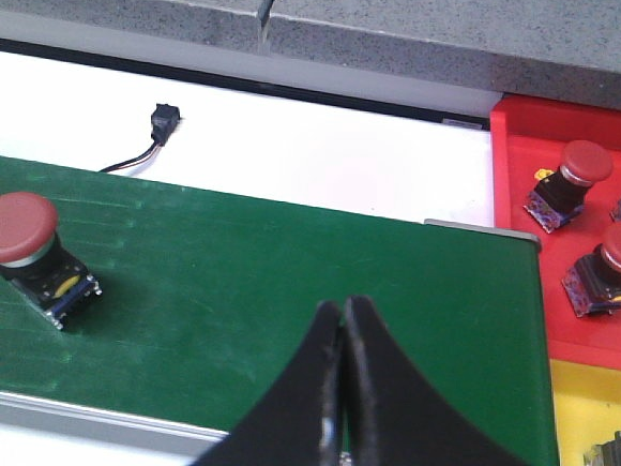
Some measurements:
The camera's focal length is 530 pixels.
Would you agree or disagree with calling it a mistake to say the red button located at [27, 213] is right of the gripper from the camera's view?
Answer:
agree
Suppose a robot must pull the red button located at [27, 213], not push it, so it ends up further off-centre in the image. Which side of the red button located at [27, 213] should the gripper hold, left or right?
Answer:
left
